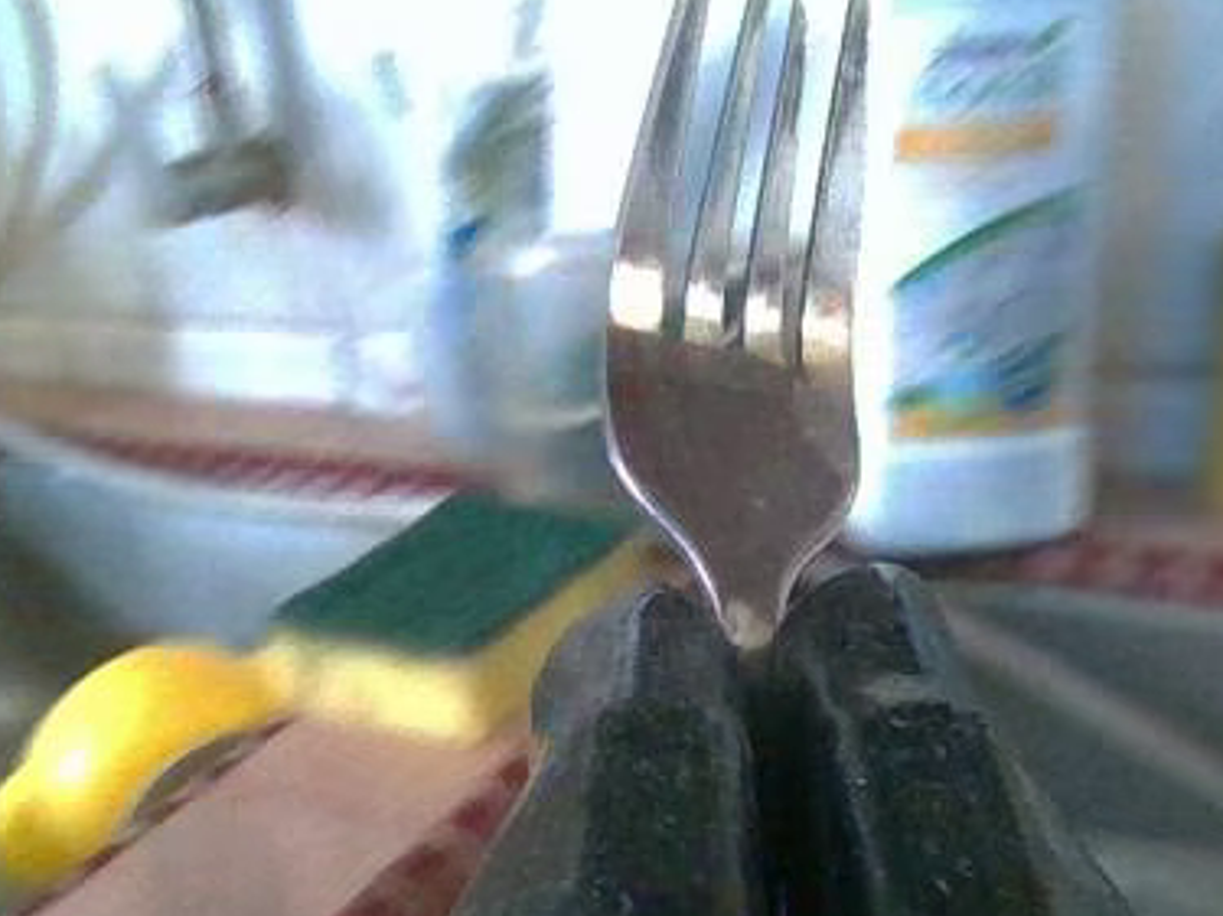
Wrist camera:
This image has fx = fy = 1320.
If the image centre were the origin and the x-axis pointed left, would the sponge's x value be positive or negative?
positive
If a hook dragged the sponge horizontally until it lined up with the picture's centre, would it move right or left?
right
